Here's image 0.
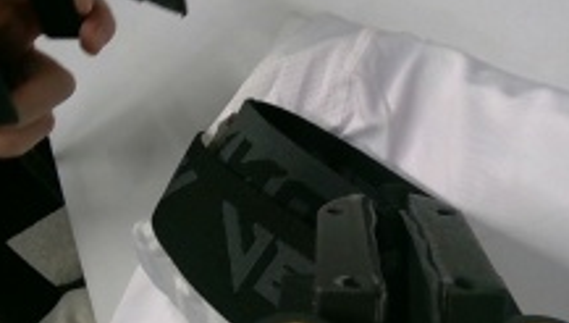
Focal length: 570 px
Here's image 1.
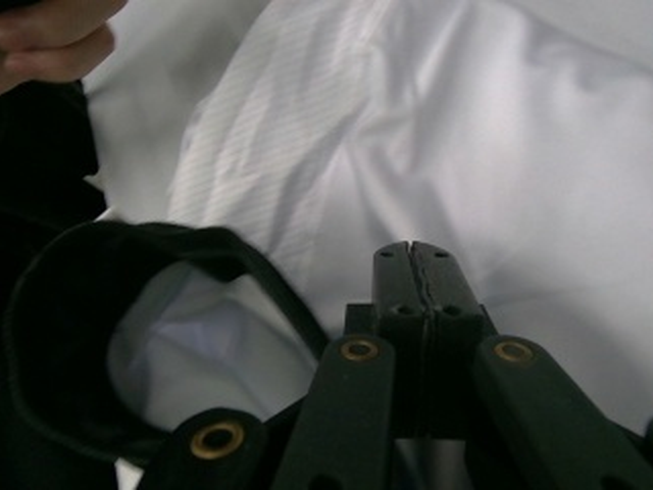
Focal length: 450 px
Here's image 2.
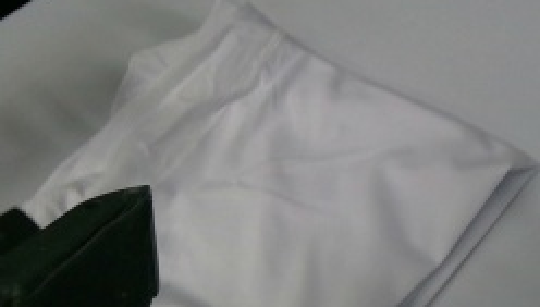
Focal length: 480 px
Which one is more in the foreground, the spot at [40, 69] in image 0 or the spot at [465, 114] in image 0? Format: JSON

{"estimate": "spot at [465, 114] in image 0"}

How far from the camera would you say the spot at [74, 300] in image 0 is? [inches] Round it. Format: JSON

{"estimate_in": 17}

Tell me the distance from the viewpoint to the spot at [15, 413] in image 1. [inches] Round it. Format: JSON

{"estimate_in": 11}

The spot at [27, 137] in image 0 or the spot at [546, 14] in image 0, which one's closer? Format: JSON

{"estimate": "spot at [546, 14] in image 0"}

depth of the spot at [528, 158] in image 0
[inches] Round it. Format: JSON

{"estimate_in": 7}

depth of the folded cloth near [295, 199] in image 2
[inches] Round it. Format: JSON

{"estimate_in": 9}

